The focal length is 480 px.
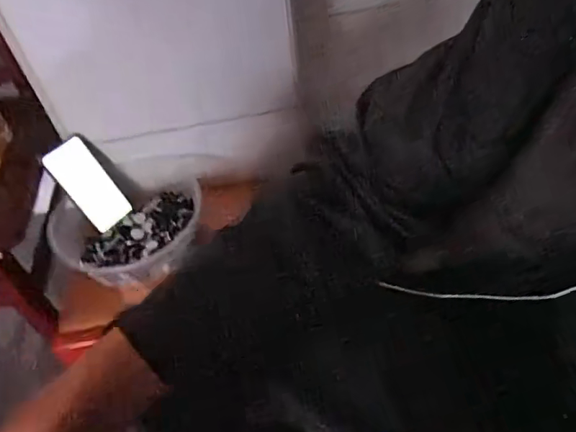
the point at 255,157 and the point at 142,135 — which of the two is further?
the point at 255,157

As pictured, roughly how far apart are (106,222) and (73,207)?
60 mm

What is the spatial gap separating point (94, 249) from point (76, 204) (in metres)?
0.090

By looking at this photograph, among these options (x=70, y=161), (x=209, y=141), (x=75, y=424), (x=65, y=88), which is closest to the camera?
(x=75, y=424)

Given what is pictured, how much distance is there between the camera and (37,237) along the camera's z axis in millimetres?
746

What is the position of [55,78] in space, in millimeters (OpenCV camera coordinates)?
(-332, -197, 692)

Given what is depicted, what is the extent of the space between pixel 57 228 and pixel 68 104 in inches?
7.58

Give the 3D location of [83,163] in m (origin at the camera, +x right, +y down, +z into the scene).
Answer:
(-0.336, -0.085, 0.793)

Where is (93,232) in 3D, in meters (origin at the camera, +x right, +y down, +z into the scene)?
(-0.321, 0.028, 0.800)

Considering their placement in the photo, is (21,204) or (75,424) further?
(21,204)

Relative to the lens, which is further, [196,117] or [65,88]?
[196,117]

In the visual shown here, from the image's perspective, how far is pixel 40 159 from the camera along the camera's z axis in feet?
2.464

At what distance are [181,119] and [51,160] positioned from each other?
212 millimetres

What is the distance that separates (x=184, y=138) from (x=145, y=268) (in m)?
0.244

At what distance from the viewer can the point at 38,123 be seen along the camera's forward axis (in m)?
0.748

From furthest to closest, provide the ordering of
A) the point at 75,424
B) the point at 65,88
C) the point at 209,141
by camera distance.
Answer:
the point at 209,141 > the point at 65,88 > the point at 75,424

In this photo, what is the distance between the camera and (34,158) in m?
0.751

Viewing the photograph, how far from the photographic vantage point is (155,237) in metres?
0.787

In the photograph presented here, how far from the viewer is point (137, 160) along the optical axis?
840 mm

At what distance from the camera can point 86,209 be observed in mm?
806

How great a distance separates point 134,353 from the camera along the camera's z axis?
325 mm

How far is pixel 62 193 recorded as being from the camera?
2.562 ft

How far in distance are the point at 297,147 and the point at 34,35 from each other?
1.570 ft
